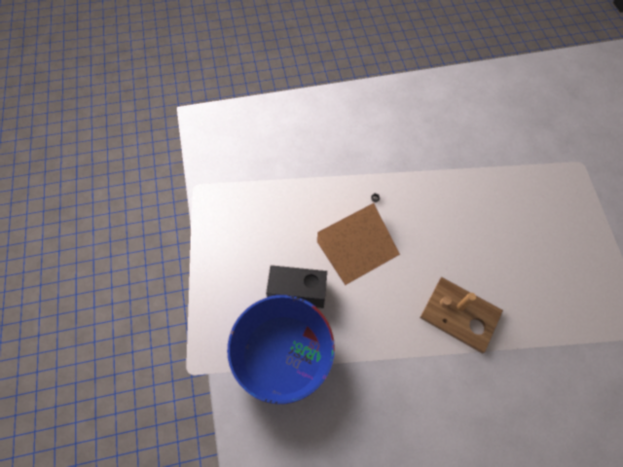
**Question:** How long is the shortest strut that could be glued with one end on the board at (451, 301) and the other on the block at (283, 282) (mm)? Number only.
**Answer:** 134

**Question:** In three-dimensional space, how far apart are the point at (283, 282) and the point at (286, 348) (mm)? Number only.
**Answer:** 88

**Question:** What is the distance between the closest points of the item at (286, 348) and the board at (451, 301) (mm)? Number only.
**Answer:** 134

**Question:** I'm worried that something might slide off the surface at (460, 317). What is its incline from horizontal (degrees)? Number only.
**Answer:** 0

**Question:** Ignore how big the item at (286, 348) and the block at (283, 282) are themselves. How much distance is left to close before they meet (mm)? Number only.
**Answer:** 5

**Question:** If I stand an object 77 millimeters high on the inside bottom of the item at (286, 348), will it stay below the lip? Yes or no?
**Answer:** No.

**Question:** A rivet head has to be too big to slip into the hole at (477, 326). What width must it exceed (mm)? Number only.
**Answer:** 23

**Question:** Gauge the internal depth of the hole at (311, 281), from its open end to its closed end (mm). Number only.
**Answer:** 7

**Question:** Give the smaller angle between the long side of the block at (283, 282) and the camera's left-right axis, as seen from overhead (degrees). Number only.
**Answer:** 6

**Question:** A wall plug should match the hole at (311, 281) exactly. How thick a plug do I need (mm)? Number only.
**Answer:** 21

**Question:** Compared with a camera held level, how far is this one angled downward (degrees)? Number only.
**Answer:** 64

